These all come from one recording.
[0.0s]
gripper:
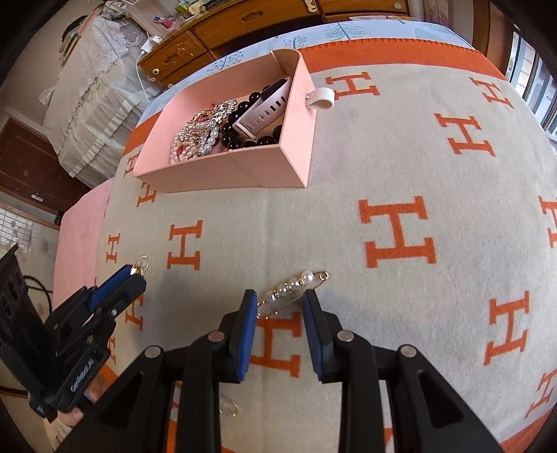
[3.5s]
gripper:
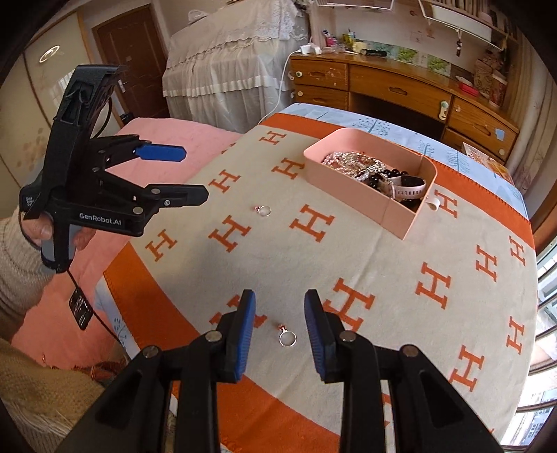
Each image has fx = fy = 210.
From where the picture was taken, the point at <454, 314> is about 0.170 m away.
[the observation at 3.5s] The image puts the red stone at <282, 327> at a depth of 0.201 m.
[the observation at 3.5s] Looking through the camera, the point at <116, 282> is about 0.262 m away.
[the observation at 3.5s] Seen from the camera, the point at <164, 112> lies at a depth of 2.404 m.
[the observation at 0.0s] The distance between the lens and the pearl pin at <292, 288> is 0.133 m.
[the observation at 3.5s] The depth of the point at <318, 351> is 0.076 m.
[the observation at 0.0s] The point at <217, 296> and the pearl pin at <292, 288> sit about 0.062 m from each other.
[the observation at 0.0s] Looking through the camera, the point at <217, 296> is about 0.155 m away.
